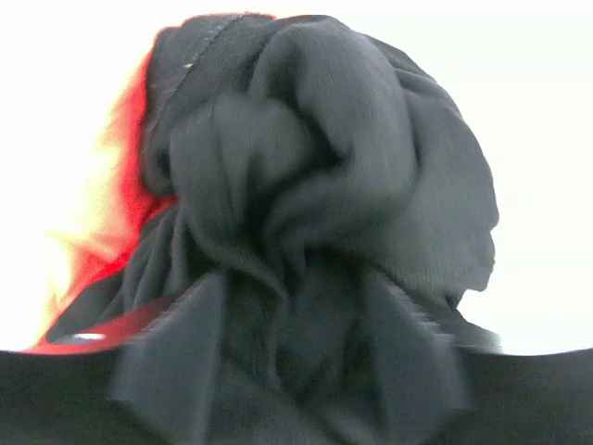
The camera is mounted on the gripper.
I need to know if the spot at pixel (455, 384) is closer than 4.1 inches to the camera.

Yep.

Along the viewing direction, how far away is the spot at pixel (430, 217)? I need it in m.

The depth of the spot at pixel (430, 217) is 0.126 metres.

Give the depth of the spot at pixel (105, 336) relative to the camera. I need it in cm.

Looking through the camera, the spot at pixel (105, 336) is about 7.5 centimetres away.

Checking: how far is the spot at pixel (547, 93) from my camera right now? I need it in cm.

From where the picture was taken, the spot at pixel (547, 93) is about 30.2 centimetres away.

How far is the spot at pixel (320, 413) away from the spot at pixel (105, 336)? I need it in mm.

distance from the spot at pixel (320, 413) to the spot at pixel (105, 336) is roughly 84 millimetres

